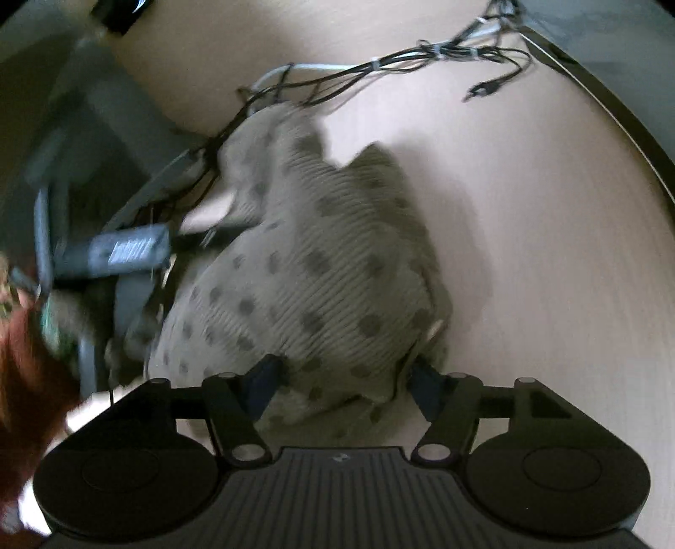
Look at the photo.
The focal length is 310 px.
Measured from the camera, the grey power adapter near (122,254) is 6 in away.
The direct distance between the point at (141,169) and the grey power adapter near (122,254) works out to 8 in.
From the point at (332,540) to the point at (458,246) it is 7 in.
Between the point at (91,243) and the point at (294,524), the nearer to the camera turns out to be the point at (294,524).
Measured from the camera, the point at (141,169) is 11 in away.
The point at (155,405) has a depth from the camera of 3 in.
